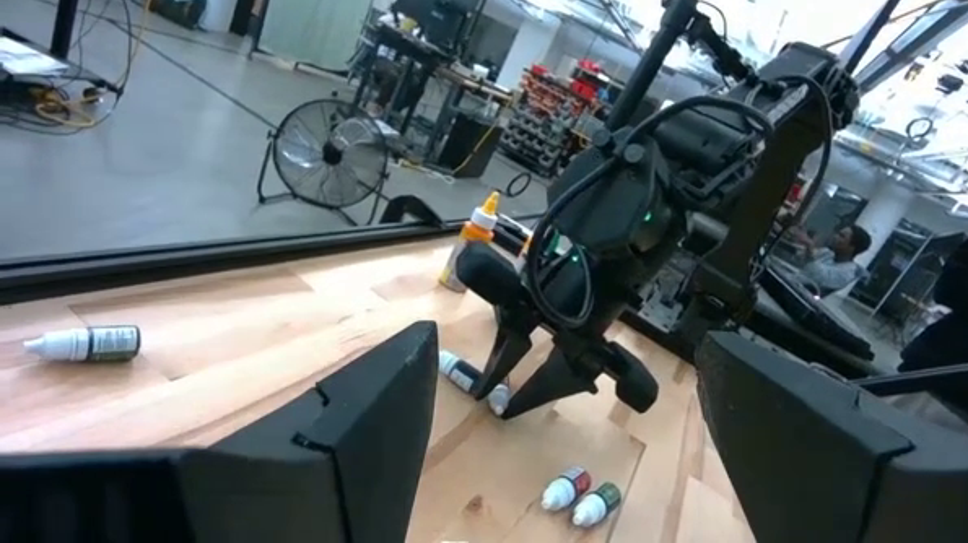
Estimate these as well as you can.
To crop this photo so the white-capped bottle @ [602, 501] stays in but the small bottle @ [106, 342] is cut off, which side should I trim from, left or right?
Answer:
left
Scanning the image from left to right, is the small bottle @ [106, 342] passed before the white-capped bottle @ [602, 501]?
Answer:
yes
